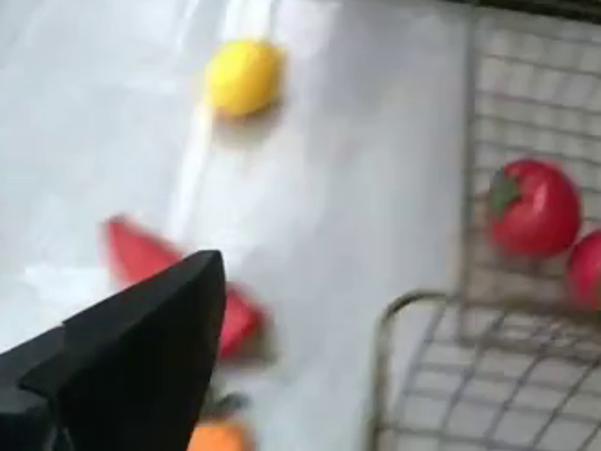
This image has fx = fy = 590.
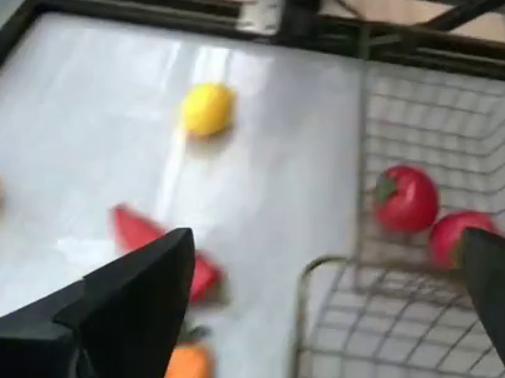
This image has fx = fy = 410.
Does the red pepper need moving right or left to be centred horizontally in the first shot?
right

